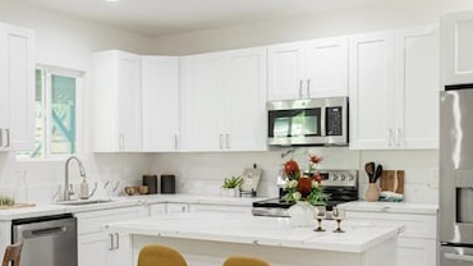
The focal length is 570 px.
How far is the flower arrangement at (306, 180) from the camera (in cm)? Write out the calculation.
Opposite edges: (314, 154), (314, 206)
Physical span: about 28.9 cm
Span in the image = 206 - 154 = 52 px
Distance from the camera = focal length * physical span / span in the image = 570 * 28.9 / 52 = 316.8 cm
